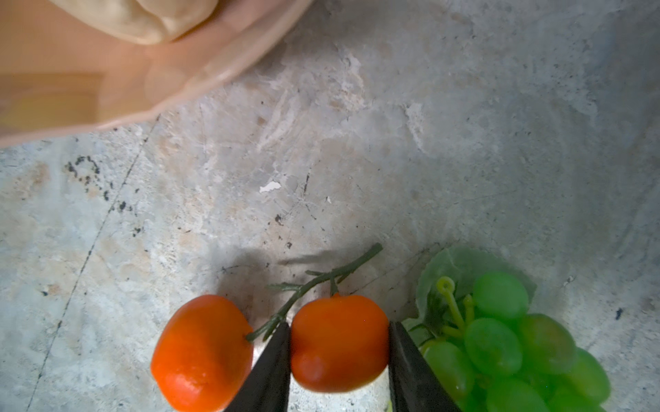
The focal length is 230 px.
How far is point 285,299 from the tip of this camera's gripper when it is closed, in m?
0.040

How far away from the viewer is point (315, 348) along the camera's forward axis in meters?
0.081

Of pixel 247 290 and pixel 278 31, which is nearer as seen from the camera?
pixel 278 31

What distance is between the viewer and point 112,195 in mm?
129

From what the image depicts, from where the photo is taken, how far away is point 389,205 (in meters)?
0.118

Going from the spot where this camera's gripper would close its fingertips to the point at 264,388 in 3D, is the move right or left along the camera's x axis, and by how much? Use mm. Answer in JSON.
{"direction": "left", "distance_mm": 20}

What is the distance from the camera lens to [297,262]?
0.122 m

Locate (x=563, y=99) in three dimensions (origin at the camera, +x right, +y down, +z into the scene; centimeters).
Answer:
(10.6, -4.6, 11.0)

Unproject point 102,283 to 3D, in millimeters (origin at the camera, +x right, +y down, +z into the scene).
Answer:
(-135, 43, 132)

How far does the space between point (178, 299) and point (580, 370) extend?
181 mm

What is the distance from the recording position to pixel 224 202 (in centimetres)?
12.4

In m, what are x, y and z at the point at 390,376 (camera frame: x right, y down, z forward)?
(0.020, 0.065, 0.092)

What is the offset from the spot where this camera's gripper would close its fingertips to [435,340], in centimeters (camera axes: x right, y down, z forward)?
(4.4, 0.7, 0.9)

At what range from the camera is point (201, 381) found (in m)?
0.088

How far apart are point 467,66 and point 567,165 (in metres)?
0.065

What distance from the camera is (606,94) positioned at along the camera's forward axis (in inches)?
4.27

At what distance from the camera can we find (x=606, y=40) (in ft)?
0.354

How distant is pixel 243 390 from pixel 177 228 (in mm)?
97

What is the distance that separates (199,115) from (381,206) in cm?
10.7

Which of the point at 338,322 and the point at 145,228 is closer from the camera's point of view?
the point at 338,322

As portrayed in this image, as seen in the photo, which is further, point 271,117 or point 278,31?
point 271,117

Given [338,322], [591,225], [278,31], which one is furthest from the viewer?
[591,225]

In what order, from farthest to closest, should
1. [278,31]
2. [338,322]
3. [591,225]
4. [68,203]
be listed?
[68,203]
[591,225]
[338,322]
[278,31]

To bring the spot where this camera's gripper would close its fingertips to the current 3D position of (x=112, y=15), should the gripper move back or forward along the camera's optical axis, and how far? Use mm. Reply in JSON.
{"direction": "back", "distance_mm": 17}

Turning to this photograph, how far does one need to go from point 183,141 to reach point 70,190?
7.2 centimetres

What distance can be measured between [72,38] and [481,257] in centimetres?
20.6

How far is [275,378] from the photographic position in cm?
7.3
